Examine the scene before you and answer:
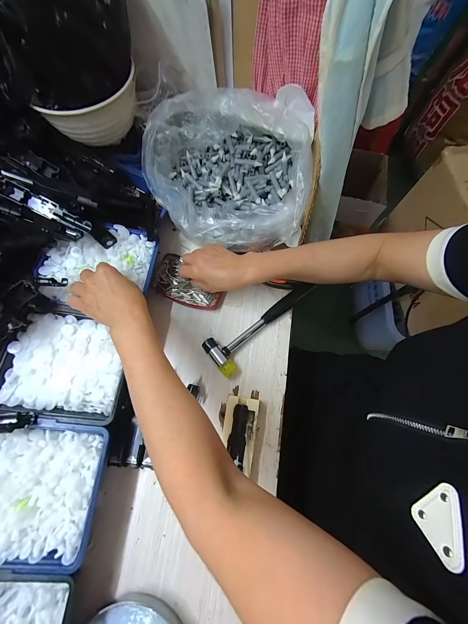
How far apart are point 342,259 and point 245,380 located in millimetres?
226

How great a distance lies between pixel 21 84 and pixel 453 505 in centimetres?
60.6

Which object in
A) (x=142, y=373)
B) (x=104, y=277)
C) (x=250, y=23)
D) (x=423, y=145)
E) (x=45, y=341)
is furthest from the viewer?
(x=423, y=145)

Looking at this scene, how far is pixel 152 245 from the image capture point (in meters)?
0.383

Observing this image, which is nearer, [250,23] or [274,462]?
[274,462]

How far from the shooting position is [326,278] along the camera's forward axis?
35.6cm

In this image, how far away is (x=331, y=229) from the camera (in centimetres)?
47.8

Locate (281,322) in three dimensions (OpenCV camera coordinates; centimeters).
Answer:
(7.9, 1.7, 39.2)

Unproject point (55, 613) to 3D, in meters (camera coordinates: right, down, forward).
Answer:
(-0.197, 0.333, 0.263)

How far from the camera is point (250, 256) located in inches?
13.90

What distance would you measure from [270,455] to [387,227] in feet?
2.738

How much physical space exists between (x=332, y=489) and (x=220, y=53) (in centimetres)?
78.9

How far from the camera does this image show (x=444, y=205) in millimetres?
695

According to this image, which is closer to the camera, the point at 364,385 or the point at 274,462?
the point at 274,462

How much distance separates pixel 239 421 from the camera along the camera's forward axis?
338 mm

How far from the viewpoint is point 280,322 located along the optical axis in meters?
0.392

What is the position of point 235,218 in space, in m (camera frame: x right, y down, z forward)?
(0.003, -0.152, 0.387)

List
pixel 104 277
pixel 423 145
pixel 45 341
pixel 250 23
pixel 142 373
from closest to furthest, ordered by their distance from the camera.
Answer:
pixel 142 373 → pixel 104 277 → pixel 45 341 → pixel 250 23 → pixel 423 145

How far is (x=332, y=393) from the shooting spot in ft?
1.476

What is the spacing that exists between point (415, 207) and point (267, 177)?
0.588 metres

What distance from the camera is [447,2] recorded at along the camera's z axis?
0.843 m

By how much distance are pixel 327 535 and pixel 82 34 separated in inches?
22.13
